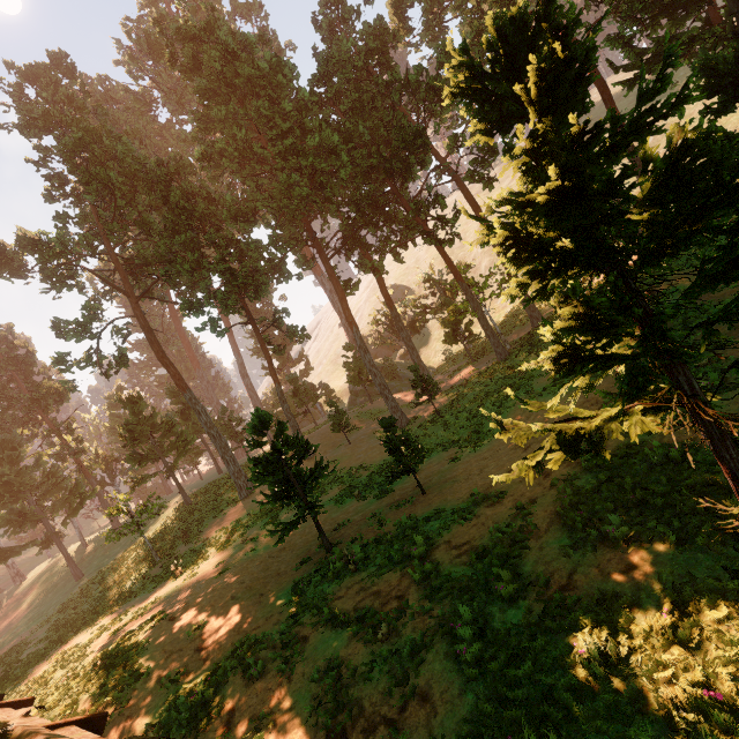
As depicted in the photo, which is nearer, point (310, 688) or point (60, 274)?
point (310, 688)

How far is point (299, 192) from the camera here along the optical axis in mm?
20641

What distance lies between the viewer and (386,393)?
1011 inches

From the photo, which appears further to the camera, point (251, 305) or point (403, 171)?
point (251, 305)

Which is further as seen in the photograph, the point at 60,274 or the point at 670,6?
the point at 60,274

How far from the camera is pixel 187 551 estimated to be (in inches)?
953

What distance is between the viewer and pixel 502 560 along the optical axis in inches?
343

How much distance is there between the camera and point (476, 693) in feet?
20.6

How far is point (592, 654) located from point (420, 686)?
10.5 feet

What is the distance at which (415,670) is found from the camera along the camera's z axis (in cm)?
729

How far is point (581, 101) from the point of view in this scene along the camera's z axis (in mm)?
4582

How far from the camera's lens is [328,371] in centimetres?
6762

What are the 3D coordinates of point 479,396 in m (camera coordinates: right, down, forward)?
(6.56, 1.61, 21.97)

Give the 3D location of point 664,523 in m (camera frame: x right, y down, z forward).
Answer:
(5.62, 2.93, 7.04)

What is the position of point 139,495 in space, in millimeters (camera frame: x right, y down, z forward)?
(-33120, 18179, 53125)

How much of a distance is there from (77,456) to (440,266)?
51547mm

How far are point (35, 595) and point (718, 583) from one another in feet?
159

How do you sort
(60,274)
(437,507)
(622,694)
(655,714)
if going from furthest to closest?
(60,274), (437,507), (622,694), (655,714)

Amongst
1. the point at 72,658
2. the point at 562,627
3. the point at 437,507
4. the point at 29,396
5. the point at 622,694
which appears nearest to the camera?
the point at 622,694

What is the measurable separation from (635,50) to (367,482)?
97.7ft

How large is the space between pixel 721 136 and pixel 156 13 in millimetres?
40761

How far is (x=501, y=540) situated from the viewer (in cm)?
935

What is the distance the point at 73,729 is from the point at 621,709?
8019 millimetres
